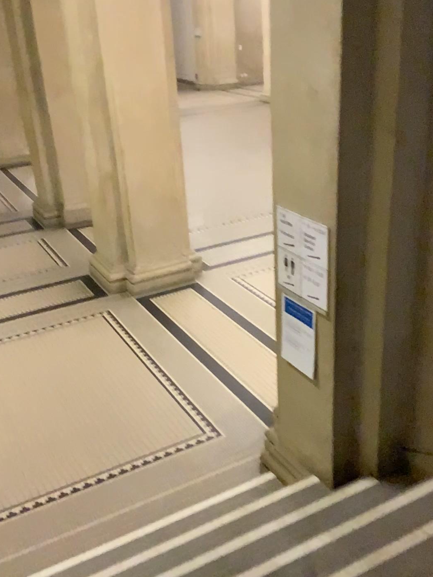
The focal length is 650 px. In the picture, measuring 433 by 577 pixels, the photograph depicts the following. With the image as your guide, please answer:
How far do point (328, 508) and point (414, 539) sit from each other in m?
0.71

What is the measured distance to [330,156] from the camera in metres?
2.82

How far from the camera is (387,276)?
2.92 metres

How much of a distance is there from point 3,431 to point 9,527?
0.98 m

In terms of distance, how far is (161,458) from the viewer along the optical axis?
4.39 metres

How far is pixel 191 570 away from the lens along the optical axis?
292 cm

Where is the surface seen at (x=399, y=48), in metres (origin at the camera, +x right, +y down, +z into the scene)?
(0.71, -0.94, 2.54)

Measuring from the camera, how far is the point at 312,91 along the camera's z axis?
283 cm

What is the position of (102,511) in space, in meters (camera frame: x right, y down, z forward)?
(-0.69, 1.36, 3.98)

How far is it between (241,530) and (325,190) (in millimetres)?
1721

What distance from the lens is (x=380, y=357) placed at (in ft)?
10.2

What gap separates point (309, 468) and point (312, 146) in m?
1.82

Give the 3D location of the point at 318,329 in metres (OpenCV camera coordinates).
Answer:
(0.51, 0.20, 3.22)

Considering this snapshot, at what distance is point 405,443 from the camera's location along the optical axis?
3337 millimetres

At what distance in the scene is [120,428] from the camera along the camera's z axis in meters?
4.72

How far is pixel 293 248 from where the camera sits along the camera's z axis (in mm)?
3238
